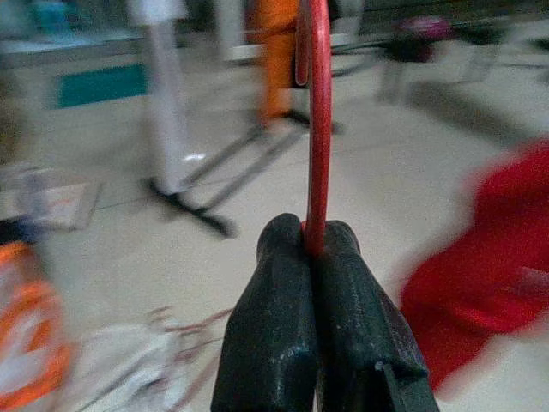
<question>The spot at pixel [35, 308] is how far from the spot at pixel [355, 299], in centimetres? Round it. Answer in a sentence.</question>
<answer>I get 69 centimetres.</answer>
<question>Given the spot at pixel [355, 299] and the spot at pixel [167, 298], return the one farther from the camera. Tell me briefly.</question>
<answer>Looks like the spot at pixel [167, 298].</answer>
<question>What's the 3D distance the spot at pixel [81, 317] to the spot at pixel [125, 276], in centimetres? Round it. Tell me briefly.</question>
<answer>13 centimetres or so.</answer>
